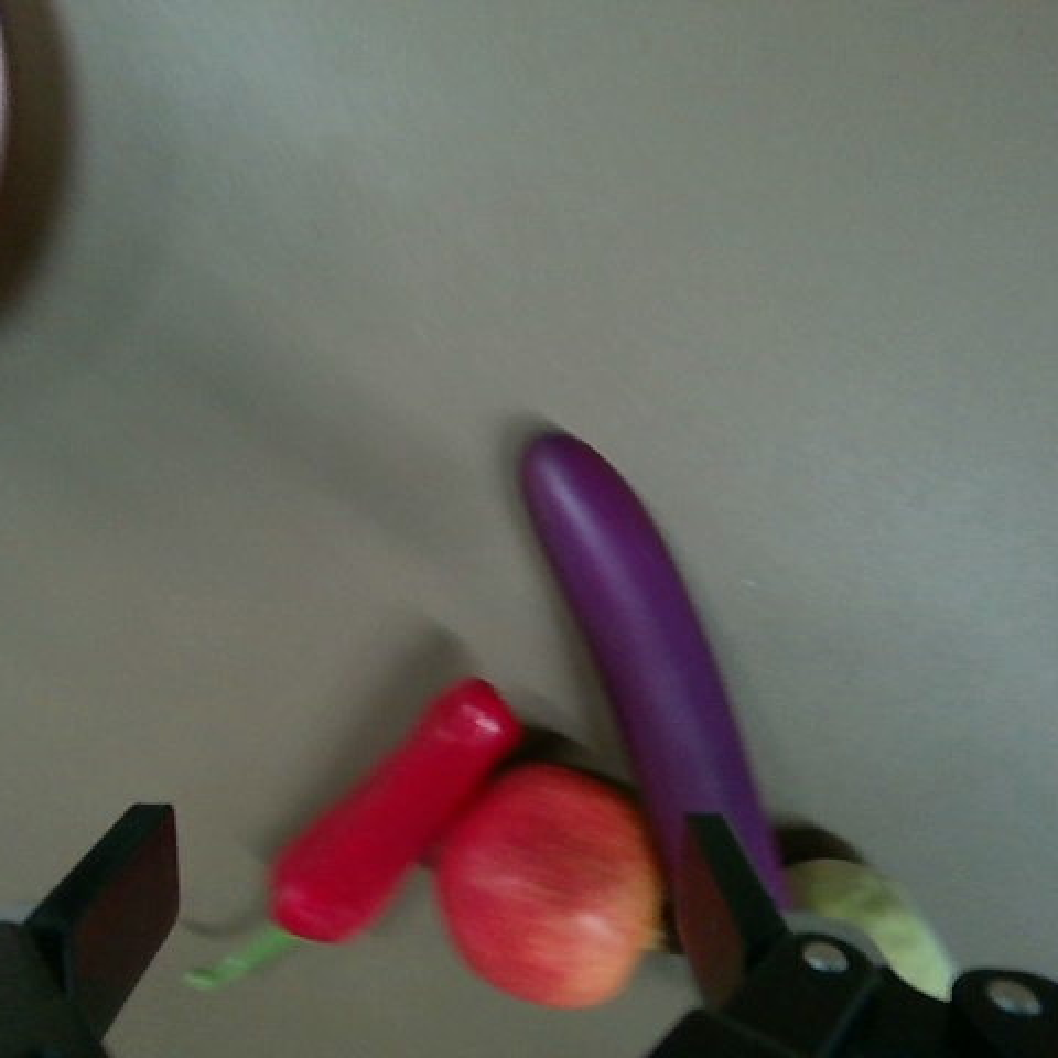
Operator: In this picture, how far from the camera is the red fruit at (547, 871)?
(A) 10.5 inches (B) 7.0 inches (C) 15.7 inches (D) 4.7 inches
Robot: (A)
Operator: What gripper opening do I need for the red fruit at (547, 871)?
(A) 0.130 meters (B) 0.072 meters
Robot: (B)
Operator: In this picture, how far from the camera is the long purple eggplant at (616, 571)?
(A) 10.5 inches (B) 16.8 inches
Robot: (A)
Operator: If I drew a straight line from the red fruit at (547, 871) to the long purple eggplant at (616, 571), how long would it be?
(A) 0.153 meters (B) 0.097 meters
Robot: (B)
